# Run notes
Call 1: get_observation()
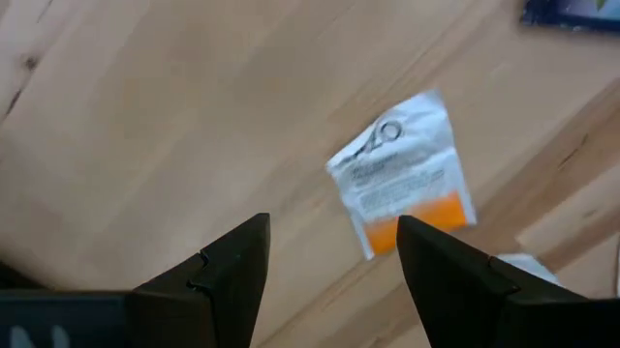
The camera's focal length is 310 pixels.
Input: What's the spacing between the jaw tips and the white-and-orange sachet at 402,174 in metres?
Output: 0.066 m
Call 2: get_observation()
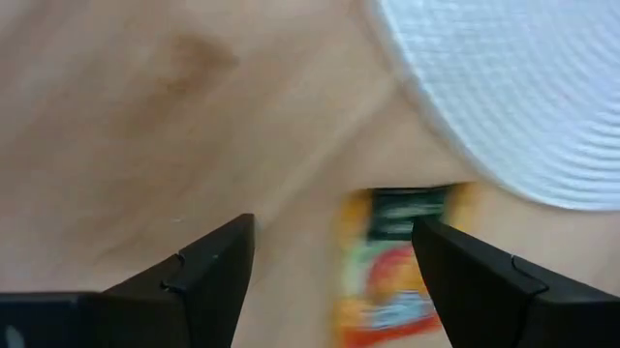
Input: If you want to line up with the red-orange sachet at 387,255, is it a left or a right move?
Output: right
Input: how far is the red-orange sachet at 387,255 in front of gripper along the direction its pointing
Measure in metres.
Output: 0.018 m
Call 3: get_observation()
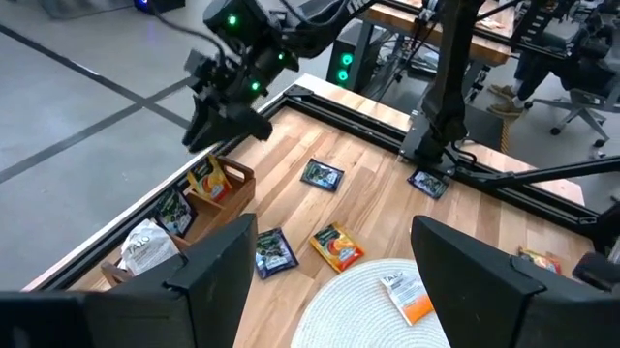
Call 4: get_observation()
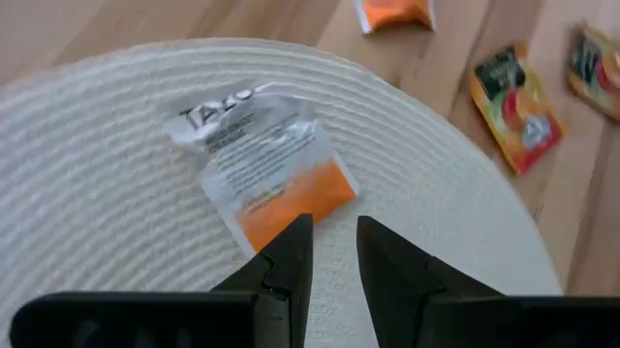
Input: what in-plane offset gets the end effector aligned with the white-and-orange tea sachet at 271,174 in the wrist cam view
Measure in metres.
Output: left by 0.030 m, then up by 0.006 m
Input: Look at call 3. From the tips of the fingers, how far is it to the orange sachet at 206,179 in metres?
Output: 0.445 m
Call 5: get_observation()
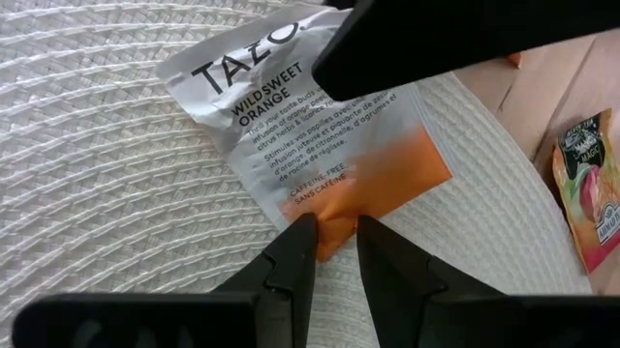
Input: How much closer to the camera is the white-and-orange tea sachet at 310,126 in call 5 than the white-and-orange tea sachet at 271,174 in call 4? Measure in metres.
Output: 0.057 m
